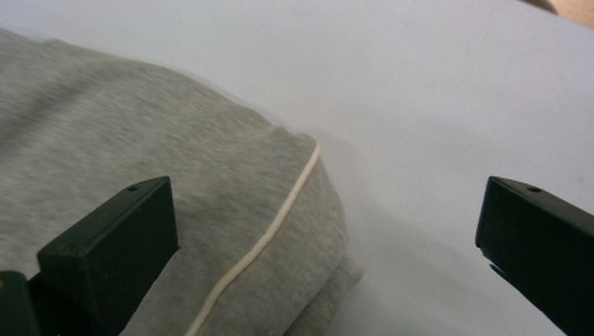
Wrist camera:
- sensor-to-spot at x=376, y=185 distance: 13.9 centimeters
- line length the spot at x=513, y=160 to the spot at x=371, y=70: 8.0 centimeters
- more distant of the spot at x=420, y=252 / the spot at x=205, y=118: The spot at x=205, y=118
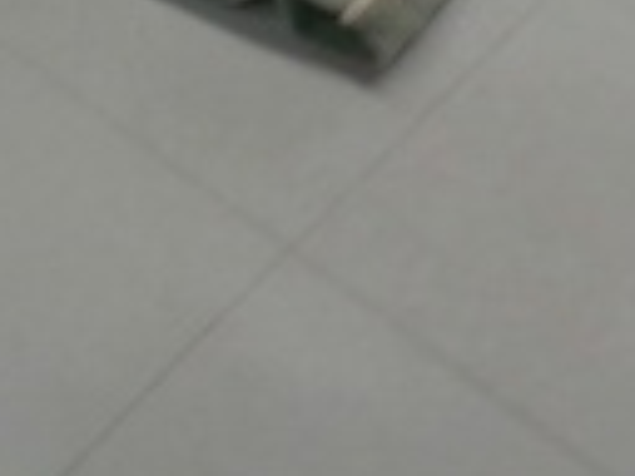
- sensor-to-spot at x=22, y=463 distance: 18.7 centimeters
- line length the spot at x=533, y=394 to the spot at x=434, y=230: 3.8 centimeters
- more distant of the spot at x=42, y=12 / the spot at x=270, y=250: The spot at x=42, y=12
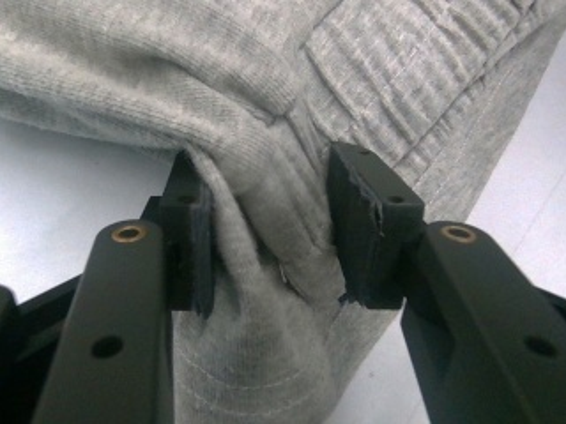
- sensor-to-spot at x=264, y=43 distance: 8.2 centimeters
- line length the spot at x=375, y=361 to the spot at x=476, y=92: 8.0 centimeters
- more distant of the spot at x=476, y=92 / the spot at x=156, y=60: The spot at x=476, y=92
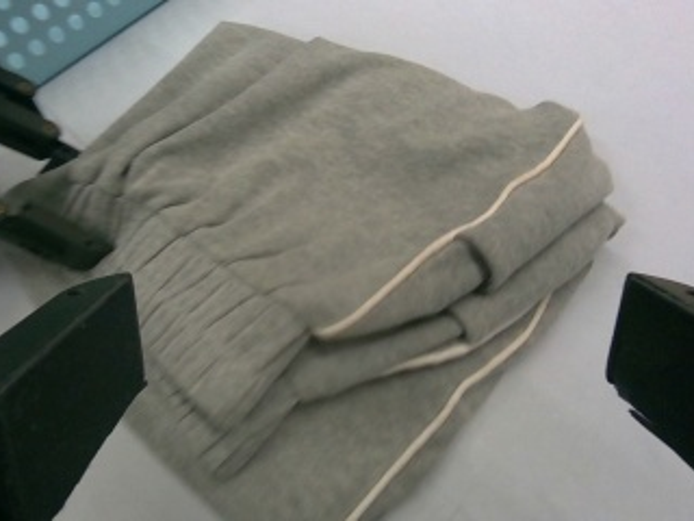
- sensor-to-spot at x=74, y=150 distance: 21.6 centimeters
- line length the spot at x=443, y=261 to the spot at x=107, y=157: 16.3 centimeters
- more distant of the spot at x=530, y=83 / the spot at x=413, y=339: The spot at x=530, y=83
